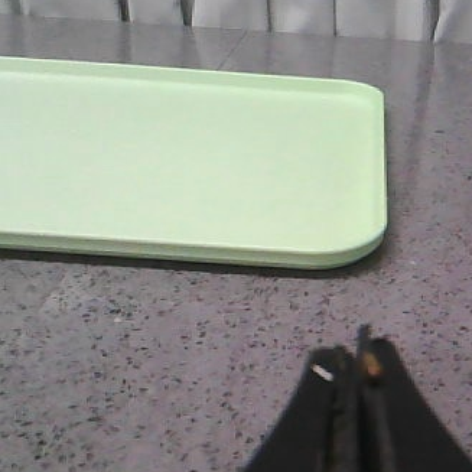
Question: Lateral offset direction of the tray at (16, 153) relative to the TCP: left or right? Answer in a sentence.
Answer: Pretty sure it's left.

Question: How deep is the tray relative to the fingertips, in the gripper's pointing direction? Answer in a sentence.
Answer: It's 11 inches.

